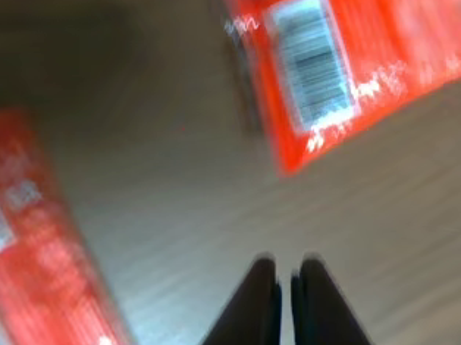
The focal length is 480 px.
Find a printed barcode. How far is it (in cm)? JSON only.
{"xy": [300, 16], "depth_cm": 16.2}
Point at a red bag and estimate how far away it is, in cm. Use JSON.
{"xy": [364, 25], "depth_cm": 16.6}
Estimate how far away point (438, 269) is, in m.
0.209
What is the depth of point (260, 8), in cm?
16.5
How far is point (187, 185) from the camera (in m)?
0.172
